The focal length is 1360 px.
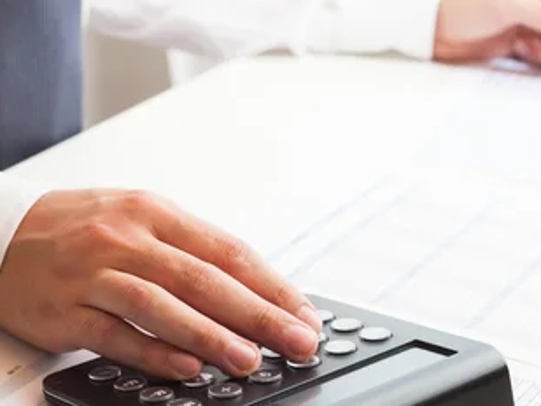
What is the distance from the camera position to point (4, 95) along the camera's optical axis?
40.2 inches

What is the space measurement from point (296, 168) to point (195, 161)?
8 cm

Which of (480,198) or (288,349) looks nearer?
(288,349)

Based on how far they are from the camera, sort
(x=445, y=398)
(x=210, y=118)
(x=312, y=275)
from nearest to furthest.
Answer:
(x=445, y=398)
(x=312, y=275)
(x=210, y=118)

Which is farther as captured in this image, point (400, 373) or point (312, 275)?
point (312, 275)

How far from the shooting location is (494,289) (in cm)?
82

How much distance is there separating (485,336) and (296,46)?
54 centimetres

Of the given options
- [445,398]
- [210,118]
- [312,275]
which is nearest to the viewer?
[445,398]

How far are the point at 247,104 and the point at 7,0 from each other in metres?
0.23

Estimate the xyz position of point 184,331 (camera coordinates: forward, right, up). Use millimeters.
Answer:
(682, -43, -65)

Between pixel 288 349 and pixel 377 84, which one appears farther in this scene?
pixel 377 84

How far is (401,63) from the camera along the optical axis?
124 centimetres

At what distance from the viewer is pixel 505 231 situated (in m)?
0.90

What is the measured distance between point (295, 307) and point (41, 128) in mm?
408

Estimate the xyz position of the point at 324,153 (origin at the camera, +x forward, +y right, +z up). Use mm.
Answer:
(1019, 41, 37)

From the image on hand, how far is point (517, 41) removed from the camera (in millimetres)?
1239

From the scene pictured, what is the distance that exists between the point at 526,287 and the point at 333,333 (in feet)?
0.54

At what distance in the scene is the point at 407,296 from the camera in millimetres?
808

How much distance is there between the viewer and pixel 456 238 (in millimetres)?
885

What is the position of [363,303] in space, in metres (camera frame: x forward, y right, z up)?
(0.80, 0.05, -0.06)

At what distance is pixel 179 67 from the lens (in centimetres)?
179

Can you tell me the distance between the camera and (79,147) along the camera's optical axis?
40.8 inches

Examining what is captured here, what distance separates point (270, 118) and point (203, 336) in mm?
437
